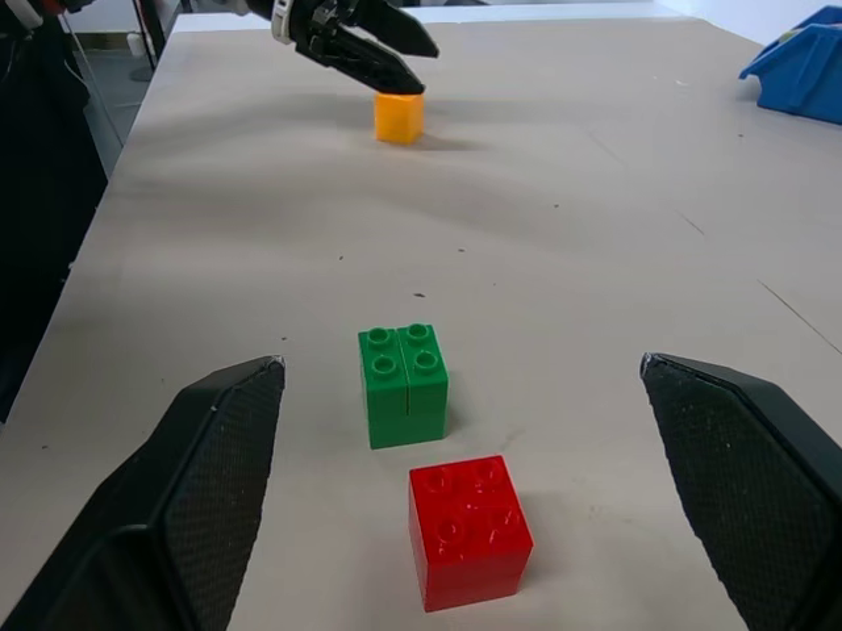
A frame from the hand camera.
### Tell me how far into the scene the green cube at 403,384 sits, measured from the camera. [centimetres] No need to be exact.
Depth: 18 cm.

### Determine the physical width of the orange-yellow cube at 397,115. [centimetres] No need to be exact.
I'd put it at 4 cm.

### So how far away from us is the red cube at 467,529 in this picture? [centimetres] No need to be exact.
Depth: 14 cm.

